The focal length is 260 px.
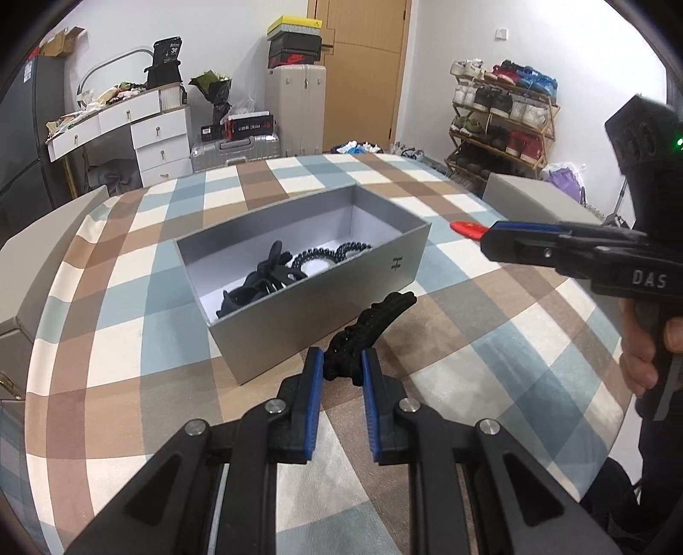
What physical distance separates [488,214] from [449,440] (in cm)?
43.4

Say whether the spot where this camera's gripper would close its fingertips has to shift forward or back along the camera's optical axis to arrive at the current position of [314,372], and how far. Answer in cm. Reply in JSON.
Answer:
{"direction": "back", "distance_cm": 3.3}

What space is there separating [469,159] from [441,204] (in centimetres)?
140.9

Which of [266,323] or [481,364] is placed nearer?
[266,323]

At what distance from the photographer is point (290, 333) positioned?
162mm

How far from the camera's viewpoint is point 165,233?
0.935 ft

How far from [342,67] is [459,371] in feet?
7.445

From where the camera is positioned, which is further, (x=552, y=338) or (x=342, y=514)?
(x=552, y=338)

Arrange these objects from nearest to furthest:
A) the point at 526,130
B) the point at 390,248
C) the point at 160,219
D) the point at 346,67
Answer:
the point at 390,248 → the point at 160,219 → the point at 526,130 → the point at 346,67

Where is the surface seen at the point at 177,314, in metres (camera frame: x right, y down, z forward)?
(-0.143, 0.020, 0.196)

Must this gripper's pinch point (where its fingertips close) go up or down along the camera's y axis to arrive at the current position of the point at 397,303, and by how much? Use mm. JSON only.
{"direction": "up", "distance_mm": 27}

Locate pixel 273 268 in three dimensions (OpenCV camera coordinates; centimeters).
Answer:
(-5.1, -1.7, 18.9)

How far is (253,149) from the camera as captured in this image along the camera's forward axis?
1141 mm

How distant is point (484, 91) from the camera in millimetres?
974

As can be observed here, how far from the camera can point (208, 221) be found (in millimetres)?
306

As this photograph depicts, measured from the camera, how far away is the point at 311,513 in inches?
4.14

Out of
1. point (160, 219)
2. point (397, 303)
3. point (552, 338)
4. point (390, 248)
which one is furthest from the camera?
point (160, 219)

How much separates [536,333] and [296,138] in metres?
1.583

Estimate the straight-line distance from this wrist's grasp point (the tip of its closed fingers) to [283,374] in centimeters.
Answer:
6.0

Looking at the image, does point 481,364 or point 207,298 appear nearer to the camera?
point 481,364

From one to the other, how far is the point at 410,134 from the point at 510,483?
2.547 metres

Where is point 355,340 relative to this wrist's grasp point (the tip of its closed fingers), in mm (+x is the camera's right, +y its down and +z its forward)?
(8, -8, 8)

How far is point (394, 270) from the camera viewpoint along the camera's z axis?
20.4cm

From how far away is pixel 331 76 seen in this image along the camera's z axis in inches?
60.93

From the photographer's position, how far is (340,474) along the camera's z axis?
124 millimetres

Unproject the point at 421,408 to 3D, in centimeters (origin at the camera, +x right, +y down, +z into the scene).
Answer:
(2.6, 3.7, 7.6)

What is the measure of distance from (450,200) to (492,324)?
0.277 m
